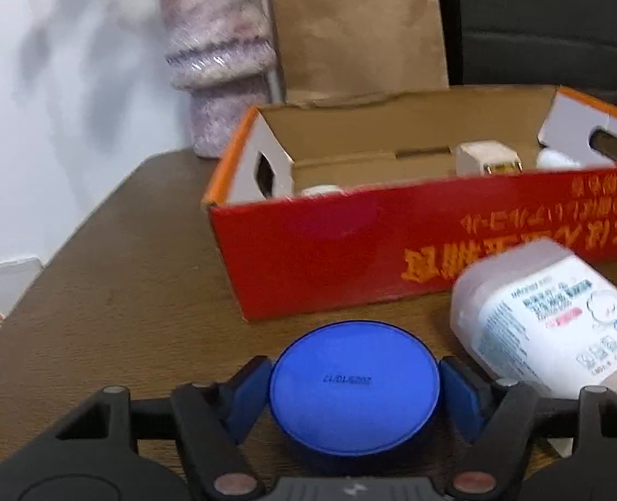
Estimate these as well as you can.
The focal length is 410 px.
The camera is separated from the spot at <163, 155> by 55.8 cm.
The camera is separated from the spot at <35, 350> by 22.7 cm.
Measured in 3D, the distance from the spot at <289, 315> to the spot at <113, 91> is 52.9 cm.
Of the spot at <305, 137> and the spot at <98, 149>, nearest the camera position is the spot at <305, 137>.
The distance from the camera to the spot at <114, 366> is 20.7 cm.
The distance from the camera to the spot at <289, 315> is 22.1 cm.
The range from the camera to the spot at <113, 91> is 55.3 cm.
